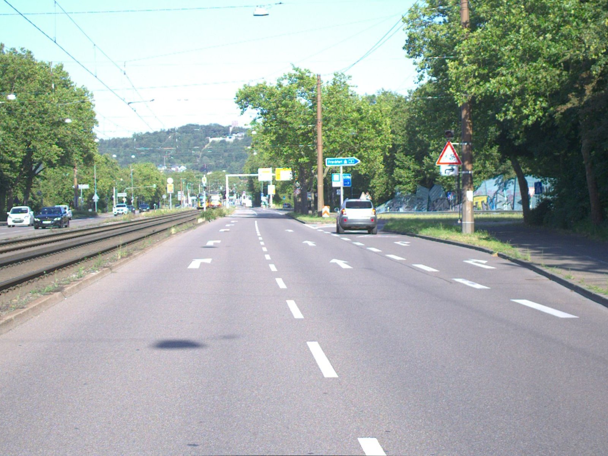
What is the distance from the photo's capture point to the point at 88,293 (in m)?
20.6

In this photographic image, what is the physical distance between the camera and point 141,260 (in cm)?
3115

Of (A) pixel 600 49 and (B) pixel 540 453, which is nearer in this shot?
(B) pixel 540 453

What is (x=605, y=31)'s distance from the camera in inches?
1688

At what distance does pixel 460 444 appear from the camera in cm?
816

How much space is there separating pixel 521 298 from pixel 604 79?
82.6 feet

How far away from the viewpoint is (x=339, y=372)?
11.4 meters

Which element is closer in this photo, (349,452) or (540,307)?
(349,452)

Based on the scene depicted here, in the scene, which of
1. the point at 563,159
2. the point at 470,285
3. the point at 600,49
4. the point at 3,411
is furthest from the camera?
the point at 563,159

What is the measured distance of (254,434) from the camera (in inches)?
332

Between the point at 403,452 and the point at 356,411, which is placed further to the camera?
the point at 356,411

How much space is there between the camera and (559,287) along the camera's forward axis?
75.0ft

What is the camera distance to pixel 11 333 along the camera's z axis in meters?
14.5

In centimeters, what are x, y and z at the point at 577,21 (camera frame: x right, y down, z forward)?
(971, -729, 4623)

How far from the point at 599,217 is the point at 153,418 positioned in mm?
45208

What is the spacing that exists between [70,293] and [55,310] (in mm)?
2360

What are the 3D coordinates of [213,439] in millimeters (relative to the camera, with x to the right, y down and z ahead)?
(-567, 1317, 8156)

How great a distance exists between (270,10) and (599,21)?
468 inches

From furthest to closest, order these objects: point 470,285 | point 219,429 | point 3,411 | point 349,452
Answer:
point 470,285
point 3,411
point 219,429
point 349,452

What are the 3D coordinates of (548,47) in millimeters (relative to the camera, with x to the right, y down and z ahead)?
(8683, -6379, 46400)

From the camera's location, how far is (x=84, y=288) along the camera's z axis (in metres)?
21.6

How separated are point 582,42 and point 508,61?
15.7 ft

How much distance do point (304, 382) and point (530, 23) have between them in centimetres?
4421
